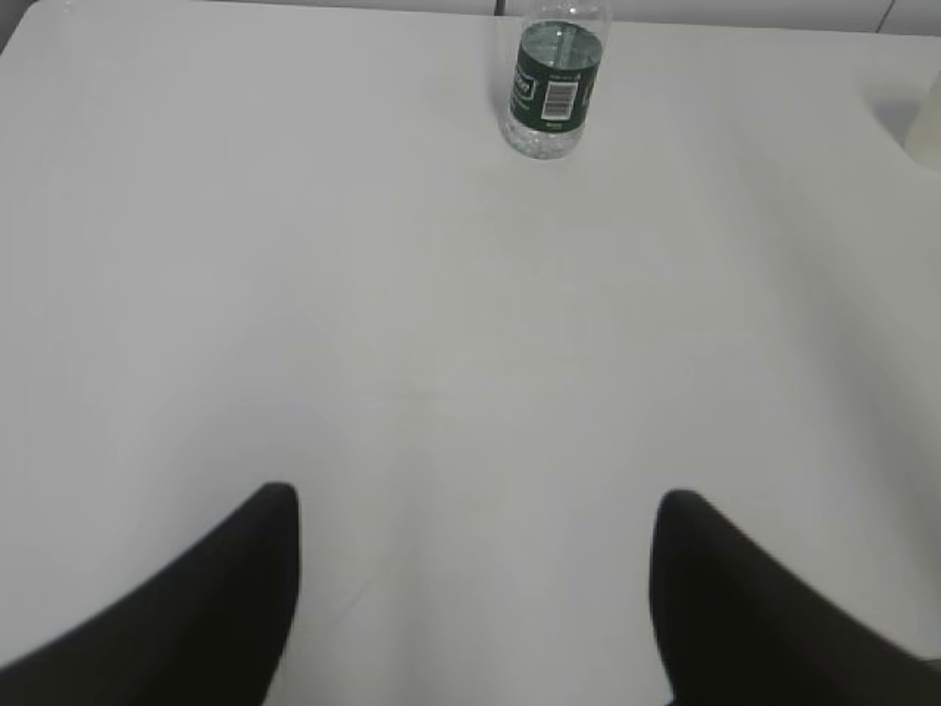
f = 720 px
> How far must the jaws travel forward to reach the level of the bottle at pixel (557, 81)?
Around 0.422 m to go.
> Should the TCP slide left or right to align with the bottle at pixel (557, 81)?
That's right.
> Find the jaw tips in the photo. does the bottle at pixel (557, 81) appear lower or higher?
In the photo, the bottle at pixel (557, 81) appears higher than the jaw tips.
